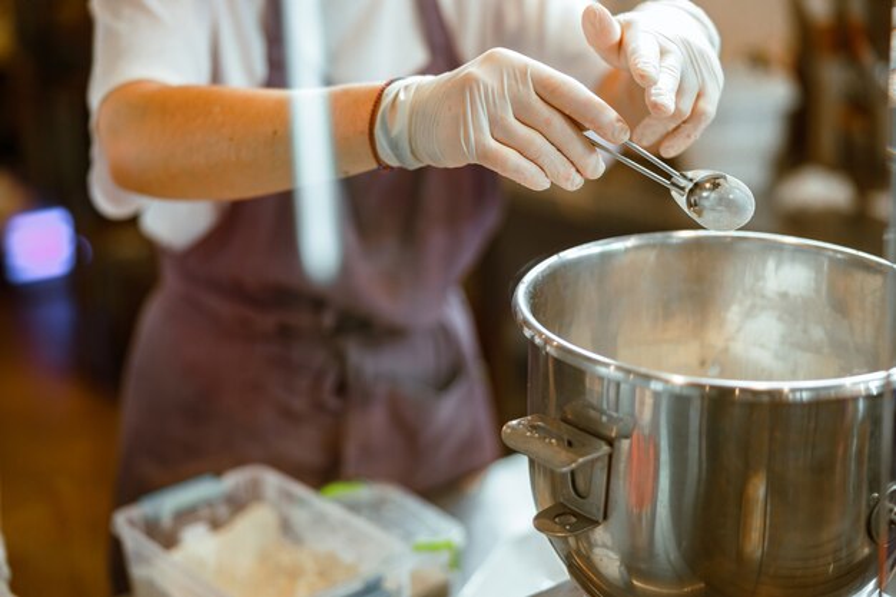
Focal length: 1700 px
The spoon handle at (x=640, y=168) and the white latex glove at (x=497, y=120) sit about 9.9 cm from each other.
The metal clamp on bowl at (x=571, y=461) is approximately 7.6 cm in width.
